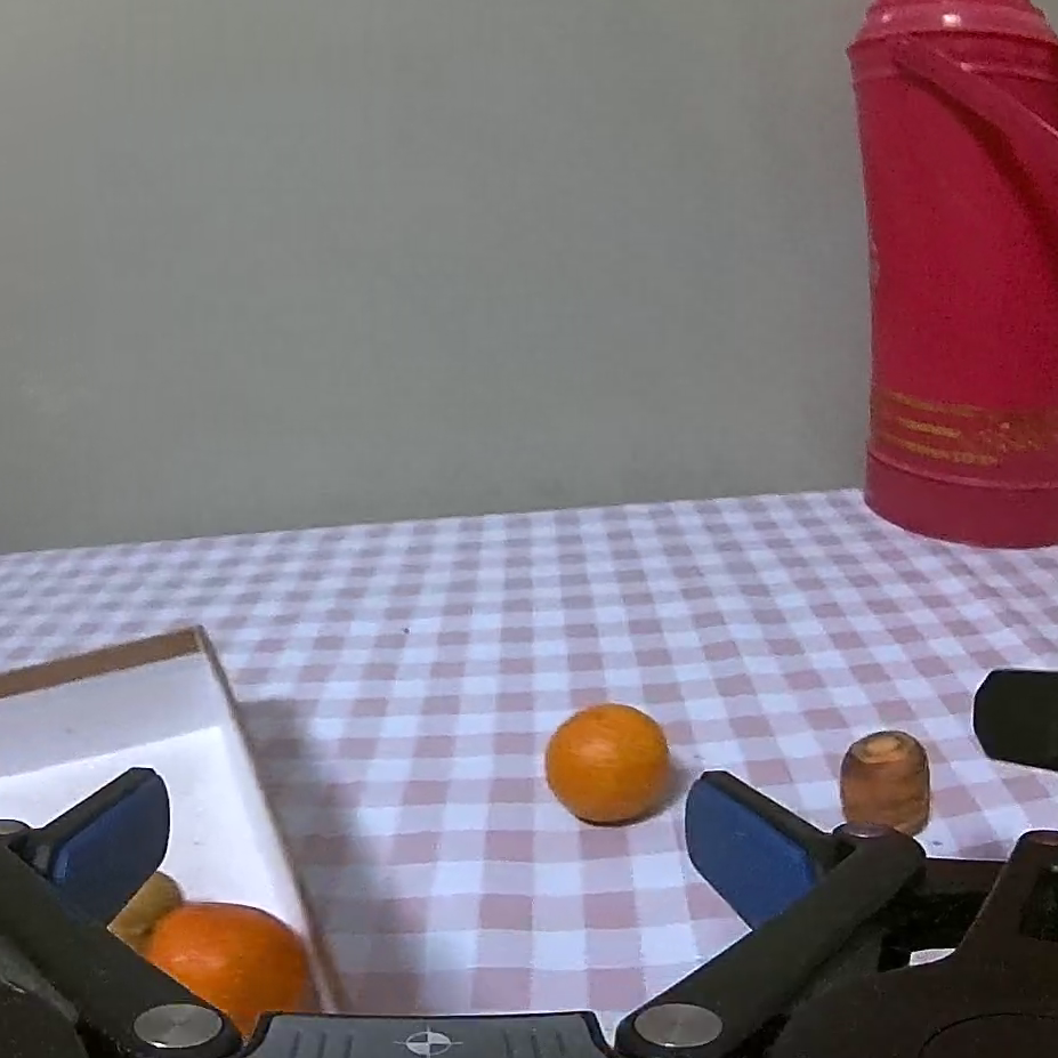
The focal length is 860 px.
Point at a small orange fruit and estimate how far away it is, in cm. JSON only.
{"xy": [610, 756], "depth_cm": 24.9}
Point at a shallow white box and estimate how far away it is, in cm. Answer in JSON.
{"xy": [32, 741], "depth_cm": 30.8}
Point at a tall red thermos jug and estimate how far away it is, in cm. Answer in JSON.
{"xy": [984, 169], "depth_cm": 33.4}
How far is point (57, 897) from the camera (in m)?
0.08
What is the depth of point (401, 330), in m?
0.55
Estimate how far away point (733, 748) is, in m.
0.29
